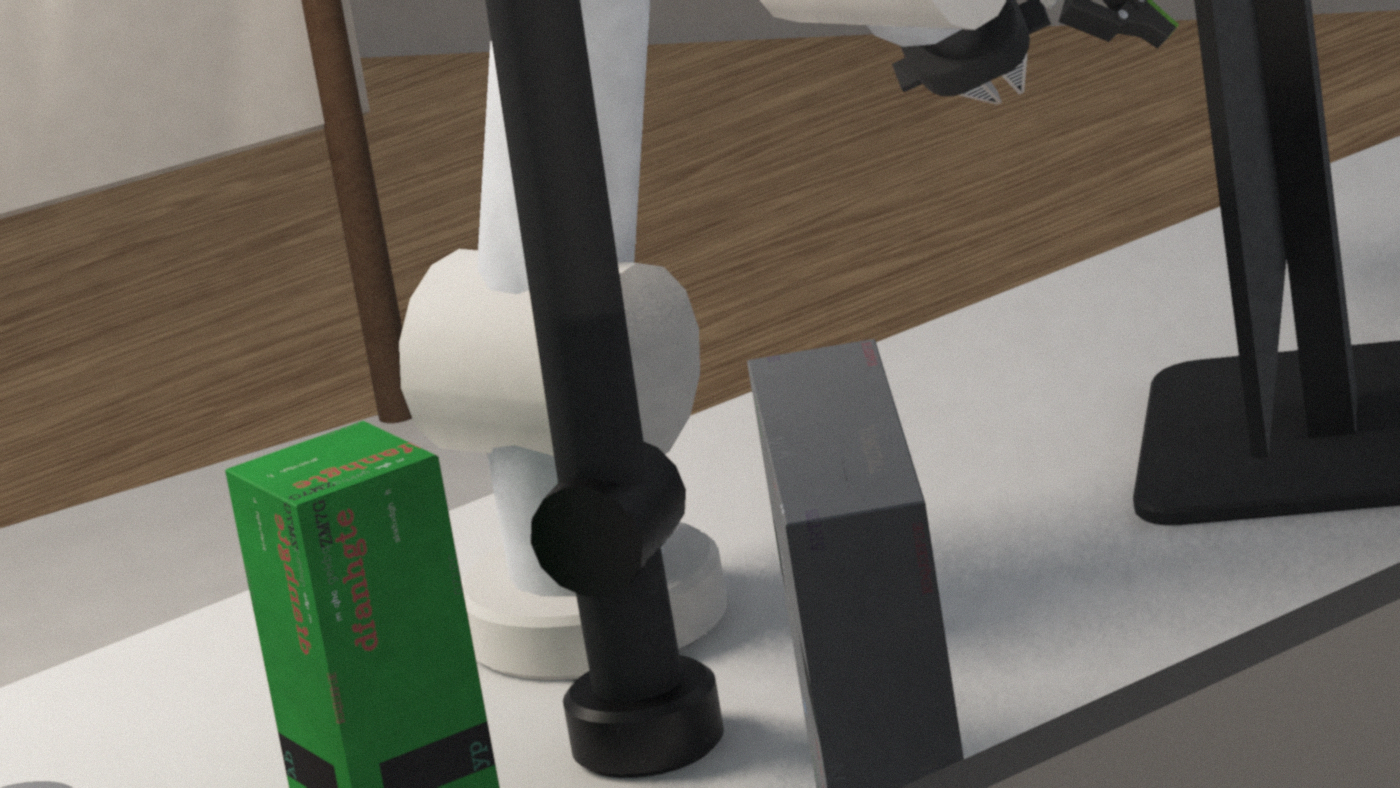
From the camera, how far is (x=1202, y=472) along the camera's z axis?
2622mm

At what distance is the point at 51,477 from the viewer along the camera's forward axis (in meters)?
4.864

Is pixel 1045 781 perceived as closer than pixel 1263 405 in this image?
Yes

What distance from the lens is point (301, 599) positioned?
7.460 ft

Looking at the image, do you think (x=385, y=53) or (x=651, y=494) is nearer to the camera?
(x=651, y=494)

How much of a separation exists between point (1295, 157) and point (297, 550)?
622 mm

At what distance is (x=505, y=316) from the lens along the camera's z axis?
8.151 ft

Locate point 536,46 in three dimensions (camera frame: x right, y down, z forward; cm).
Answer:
(-7.5, -15.9, 227.8)

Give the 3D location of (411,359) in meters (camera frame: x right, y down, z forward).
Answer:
(-0.145, -0.017, 2.514)

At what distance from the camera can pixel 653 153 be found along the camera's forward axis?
18.221 ft

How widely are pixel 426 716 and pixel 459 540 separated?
1.392 ft

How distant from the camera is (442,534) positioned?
2.289 metres

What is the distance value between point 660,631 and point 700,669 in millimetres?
40

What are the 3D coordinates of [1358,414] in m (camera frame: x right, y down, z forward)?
(0.352, 0.011, 2.665)

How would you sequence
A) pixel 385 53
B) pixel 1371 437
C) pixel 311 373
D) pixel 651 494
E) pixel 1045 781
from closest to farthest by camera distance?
pixel 1045 781 → pixel 651 494 → pixel 1371 437 → pixel 311 373 → pixel 385 53

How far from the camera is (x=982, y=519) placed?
8.646 feet

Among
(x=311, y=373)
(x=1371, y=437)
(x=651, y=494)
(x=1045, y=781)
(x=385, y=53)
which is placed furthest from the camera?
(x=385, y=53)

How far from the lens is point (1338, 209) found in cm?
301.3

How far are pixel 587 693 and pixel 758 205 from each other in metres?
2.933

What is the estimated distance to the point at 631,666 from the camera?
238.7 cm

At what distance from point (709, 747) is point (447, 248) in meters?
2.977

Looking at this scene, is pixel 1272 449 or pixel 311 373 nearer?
pixel 1272 449

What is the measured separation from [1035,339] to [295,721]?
69.9 cm
